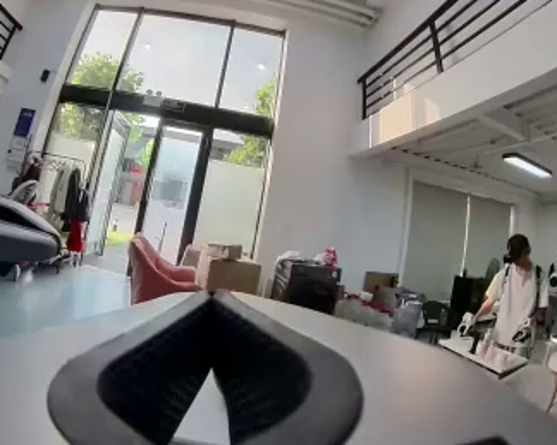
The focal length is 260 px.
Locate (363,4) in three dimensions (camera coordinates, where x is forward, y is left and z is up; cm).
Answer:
(351.3, -166.5, 355.4)

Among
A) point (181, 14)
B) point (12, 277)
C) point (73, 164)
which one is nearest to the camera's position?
point (12, 277)

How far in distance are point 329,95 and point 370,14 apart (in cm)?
166.1

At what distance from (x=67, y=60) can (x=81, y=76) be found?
353 mm

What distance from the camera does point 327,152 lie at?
3.865 metres

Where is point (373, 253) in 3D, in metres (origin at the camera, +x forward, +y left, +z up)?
(4.199, -1.493, -0.503)

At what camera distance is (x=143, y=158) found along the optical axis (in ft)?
11.443

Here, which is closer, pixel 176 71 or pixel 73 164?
pixel 73 164

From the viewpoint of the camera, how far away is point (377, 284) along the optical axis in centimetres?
420.0

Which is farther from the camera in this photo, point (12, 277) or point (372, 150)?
point (372, 150)

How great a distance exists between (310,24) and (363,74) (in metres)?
1.269

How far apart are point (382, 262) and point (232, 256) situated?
2.761 metres

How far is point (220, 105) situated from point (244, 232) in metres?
1.991

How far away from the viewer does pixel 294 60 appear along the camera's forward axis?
3.674 metres

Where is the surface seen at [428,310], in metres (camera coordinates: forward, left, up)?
(4.080, -2.392, -1.429)

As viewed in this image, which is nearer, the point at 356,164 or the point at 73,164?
the point at 73,164

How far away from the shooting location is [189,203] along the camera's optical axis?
141.35 inches

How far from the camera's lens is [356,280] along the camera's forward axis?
13.579ft

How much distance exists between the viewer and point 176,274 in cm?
249.8

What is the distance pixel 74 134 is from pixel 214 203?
8.092 feet

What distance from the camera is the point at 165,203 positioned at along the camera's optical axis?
3.524 meters

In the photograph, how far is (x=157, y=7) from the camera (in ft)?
10.365

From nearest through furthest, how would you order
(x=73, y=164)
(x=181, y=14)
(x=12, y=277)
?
(x=12, y=277), (x=73, y=164), (x=181, y=14)
